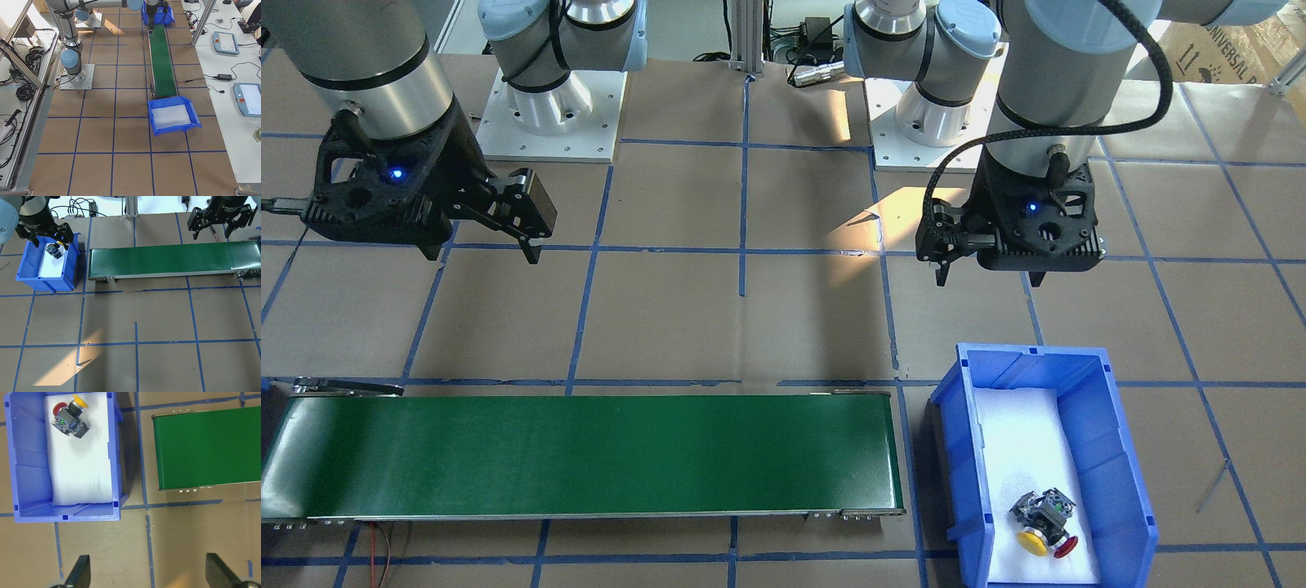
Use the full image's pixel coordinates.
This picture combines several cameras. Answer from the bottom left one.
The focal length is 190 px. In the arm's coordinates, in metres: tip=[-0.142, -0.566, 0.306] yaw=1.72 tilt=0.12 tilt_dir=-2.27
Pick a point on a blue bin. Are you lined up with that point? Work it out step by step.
Blue bin: at (25, 465)
Where the gripper would land: (147, 510)
Error right in the picture ≈ -0.241 m
Error up in the picture ≈ 0.108 m
Picture right, in the arm's axes = (cos(yaw), sin(yaw)) = (cos(1.72), sin(1.72)) = (-0.149, 0.989)
Picture up, in the arm's axes = (-sin(yaw), cos(yaw)) = (-0.989, -0.149)
Move = error right × picture right + error up × picture up = -0.241 × (-0.149, 0.989) + 0.108 × (-0.989, -0.149) = (-0.071, -0.254) m
Goal = tip + move = (-0.142, -0.566) + (-0.071, -0.254) = (-0.213, -0.820) m
Length of the move = √((-0.071)² + (-0.254)²) = 0.264 m
Lined up (within 0.02 m)? 0.264 ≥ 0.02, so no
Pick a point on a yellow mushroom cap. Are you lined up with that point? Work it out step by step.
Yellow mushroom cap: at (80, 400)
Where the gripper would land: (147, 510)
Error right in the picture ≈ -0.129 m
Error up in the picture ≈ 0.235 m
Picture right, in the arm's axes = (cos(yaw), sin(yaw)) = (cos(1.72), sin(1.72)) = (-0.149, 0.989)
Picture up, in the arm's axes = (-sin(yaw), cos(yaw)) = (-0.989, -0.149)
Move = error right × picture right + error up × picture up = -0.129 × (-0.149, 0.989) + 0.235 × (-0.989, -0.149) = (-0.213, -0.163) m
Goal = tip + move = (-0.142, -0.566) + (-0.213, -0.163) = (-0.355, -0.729) m
Length of the move = √((-0.213)² + (-0.163)²) = 0.268 m
Lined up (within 0.02 m)? 0.268 ≥ 0.02, so no
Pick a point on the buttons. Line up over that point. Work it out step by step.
Buttons: at (69, 422)
Where the gripper would land: (147, 510)
Error right in the picture ≈ -0.153 m
Error up in the picture ≈ 0.193 m
Picture right, in the arm's axes = (cos(yaw), sin(yaw)) = (cos(1.72), sin(1.72)) = (-0.149, 0.989)
Picture up, in the arm's axes = (-sin(yaw), cos(yaw)) = (-0.989, -0.149)
Move = error right × picture right + error up × picture up = -0.153 × (-0.149, 0.989) + 0.193 × (-0.989, -0.149) = (-0.168, -0.180) m
Goal = tip + move = (-0.142, -0.566) + (-0.168, -0.180) = (-0.310, -0.746) m
Length of the move = √((-0.168)² + (-0.180)²) = 0.246 m
Lined up to begin with (within 0.02 m)? 0.246 ≥ 0.02, so no
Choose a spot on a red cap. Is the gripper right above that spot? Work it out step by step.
Red cap: at (59, 407)
Where the gripper would land: (147, 510)
Error right in the picture ≈ -0.187 m
Error up in the picture ≈ 0.235 m
Picture right, in the arm's axes = (cos(yaw), sin(yaw)) = (cos(1.72), sin(1.72)) = (-0.149, 0.989)
Picture up, in the arm's axes = (-sin(yaw), cos(yaw)) = (-0.989, -0.149)
Move = error right × picture right + error up × picture up = -0.187 × (-0.149, 0.989) + 0.235 × (-0.989, -0.149) = (-0.205, -0.220) m
Goal = tip + move = (-0.142, -0.566) + (-0.205, -0.220) = (-0.347, -0.786) m
Length of the move = √((-0.205)² + (-0.220)²) = 0.301 m
Lined up (within 0.02 m)? 0.301 ≥ 0.02, so no
